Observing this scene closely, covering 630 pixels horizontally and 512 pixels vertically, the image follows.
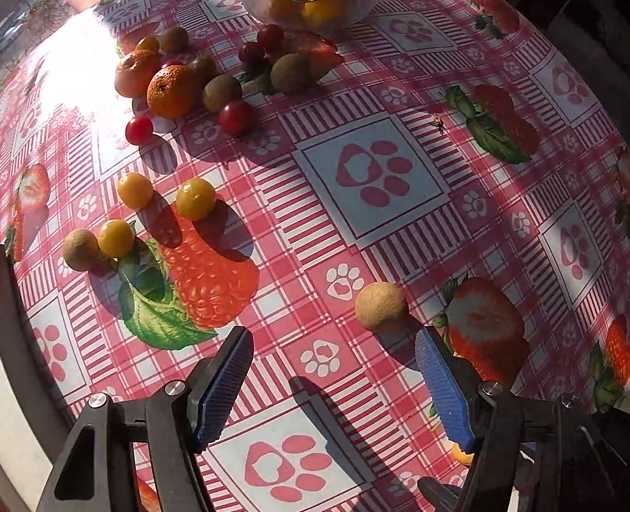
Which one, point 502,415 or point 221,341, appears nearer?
point 502,415

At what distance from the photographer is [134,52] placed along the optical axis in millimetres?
141

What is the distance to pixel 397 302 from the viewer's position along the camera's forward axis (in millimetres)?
123

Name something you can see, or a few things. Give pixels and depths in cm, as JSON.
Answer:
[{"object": "tablecloth", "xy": [377, 234], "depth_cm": 15.2}, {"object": "tan fruit", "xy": [382, 307], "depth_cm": 12.3}]

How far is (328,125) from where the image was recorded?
16.7cm

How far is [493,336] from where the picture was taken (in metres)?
0.143

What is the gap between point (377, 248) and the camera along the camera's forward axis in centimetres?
15.1

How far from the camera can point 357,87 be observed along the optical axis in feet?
0.576

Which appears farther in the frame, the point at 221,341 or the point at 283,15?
the point at 283,15

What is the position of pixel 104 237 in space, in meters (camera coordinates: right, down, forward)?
(-0.115, -0.010, 0.126)

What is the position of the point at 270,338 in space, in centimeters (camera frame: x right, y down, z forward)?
(-2.3, 4.1, 13.8)

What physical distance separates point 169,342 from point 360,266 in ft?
0.359

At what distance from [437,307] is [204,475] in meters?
0.164

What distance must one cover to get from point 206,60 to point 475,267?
224 millimetres

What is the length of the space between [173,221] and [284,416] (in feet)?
0.395

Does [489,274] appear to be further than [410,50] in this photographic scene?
No

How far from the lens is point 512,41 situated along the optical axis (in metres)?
0.182

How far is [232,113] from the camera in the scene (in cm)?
14.6
